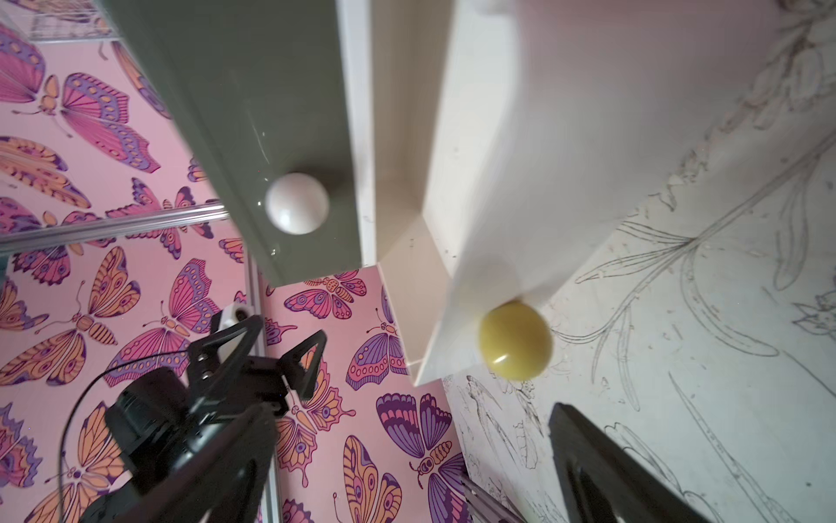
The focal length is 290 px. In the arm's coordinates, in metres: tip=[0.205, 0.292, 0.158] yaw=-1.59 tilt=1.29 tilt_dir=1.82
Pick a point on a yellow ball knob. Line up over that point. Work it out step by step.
Yellow ball knob: pixel (515, 339)
Going straight down, the gripper lands at: (747, 313)
Offset right in the picture ≈ -0.012 m
Offset up in the picture ≈ 0.011 m, after correcting for the viewing angle (in raw pixels, the point is below the landing spot)
Picture right, in the arm's axes = (cos(yaw), sin(yaw)) = (cos(-1.59), sin(-1.59)) = (-0.019, -1.000)
Picture up, in the arm's axes = (-sin(yaw), cos(yaw)) = (1.000, -0.019)
Move = offset right × picture right + offset up × picture up = -0.012 × (-0.019, -1.000) + 0.011 × (1.000, -0.019) = (0.011, 0.012) m
Target = tip + move = (0.205, 0.292) + (0.011, 0.012) = (0.216, 0.304) m
Length of the move = √(0.011² + 0.012²) = 0.016 m
Lined up to begin with (within 0.02 m)? 0.016 < 0.02, so yes
